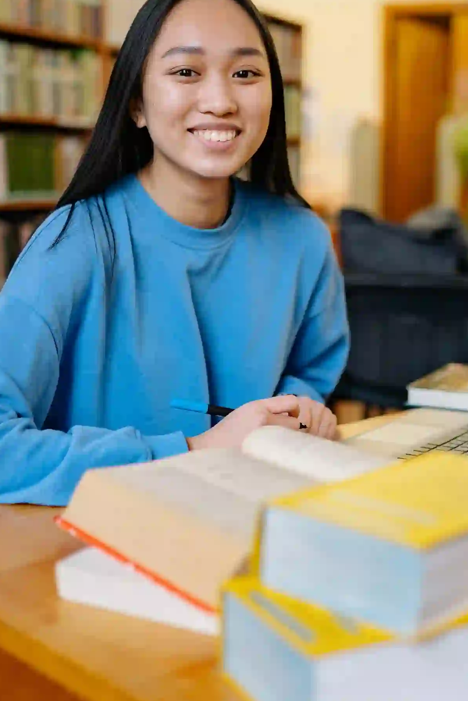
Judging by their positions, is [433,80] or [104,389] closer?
[104,389]

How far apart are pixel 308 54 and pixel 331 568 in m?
9.29

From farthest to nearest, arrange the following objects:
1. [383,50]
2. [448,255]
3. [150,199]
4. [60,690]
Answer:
[383,50] → [448,255] → [150,199] → [60,690]

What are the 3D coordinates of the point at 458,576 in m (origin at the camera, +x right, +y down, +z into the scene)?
(0.12, 0.12, 0.57)

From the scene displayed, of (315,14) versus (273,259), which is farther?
(315,14)

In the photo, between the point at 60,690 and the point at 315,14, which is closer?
the point at 60,690

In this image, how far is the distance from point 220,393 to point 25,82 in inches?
123

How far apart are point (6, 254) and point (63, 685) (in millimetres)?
3541

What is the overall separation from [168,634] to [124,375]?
1.90ft

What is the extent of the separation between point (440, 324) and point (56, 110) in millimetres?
2197

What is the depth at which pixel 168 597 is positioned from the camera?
2.39 feet

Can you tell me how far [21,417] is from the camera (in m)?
1.08

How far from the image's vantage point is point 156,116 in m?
1.27

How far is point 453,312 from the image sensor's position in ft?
9.34

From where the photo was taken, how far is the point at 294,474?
0.75 m

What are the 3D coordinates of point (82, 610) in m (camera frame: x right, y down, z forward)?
(-0.11, 0.19, 0.77)

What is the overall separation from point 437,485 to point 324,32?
358 inches

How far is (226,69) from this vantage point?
49.4 inches

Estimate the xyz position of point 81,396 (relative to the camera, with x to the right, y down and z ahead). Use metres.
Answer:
(-0.18, 0.05, 1.25)

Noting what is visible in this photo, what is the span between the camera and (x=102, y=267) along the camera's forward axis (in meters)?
1.21

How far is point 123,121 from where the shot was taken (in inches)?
51.3

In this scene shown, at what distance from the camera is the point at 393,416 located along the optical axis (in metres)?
1.47

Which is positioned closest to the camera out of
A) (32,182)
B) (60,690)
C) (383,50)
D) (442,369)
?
(60,690)
